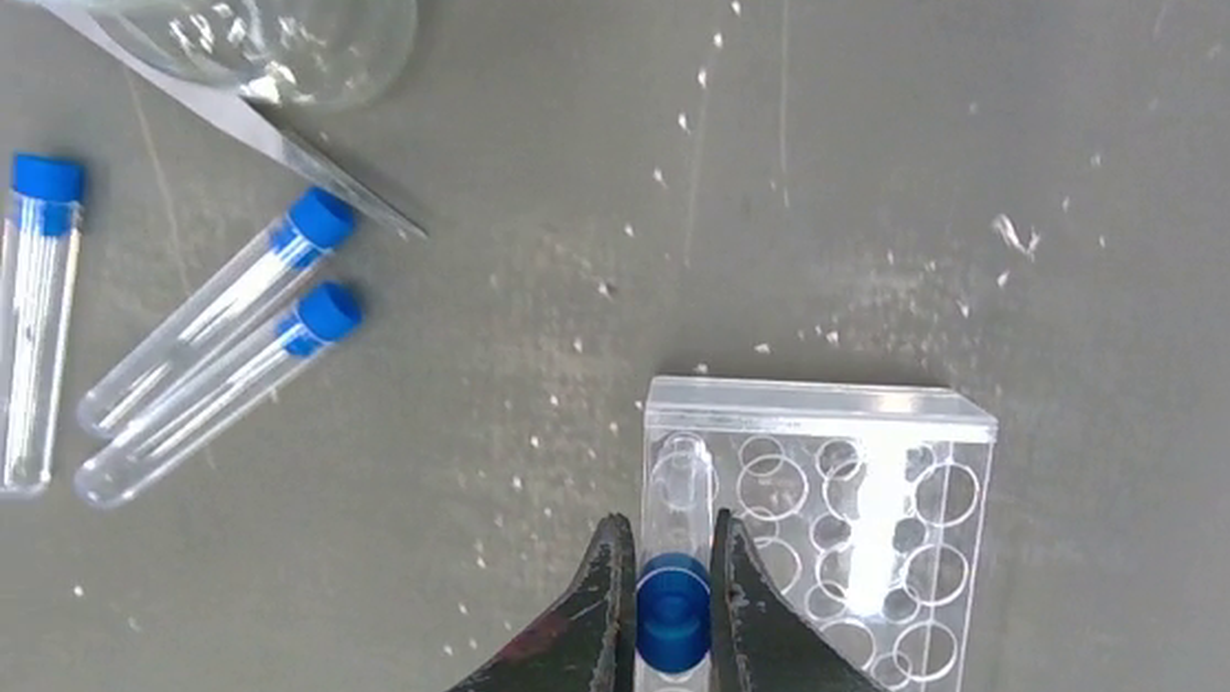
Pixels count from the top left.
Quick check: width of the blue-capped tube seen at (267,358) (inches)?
0.6
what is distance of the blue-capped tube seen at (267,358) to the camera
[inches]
8.4
